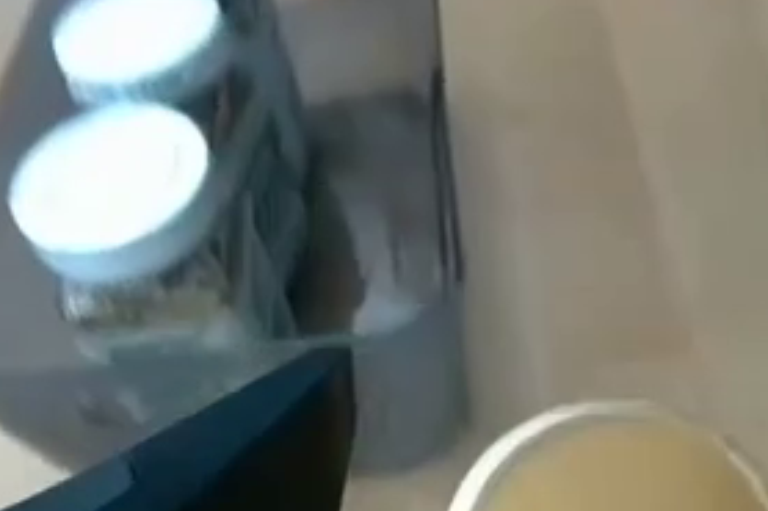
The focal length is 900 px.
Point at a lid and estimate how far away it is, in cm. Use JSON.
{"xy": [109, 189], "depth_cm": 19.8}
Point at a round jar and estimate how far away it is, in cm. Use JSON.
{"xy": [147, 45], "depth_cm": 23.2}
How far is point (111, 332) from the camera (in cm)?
21.2
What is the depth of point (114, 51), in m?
0.231
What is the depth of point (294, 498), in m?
0.087
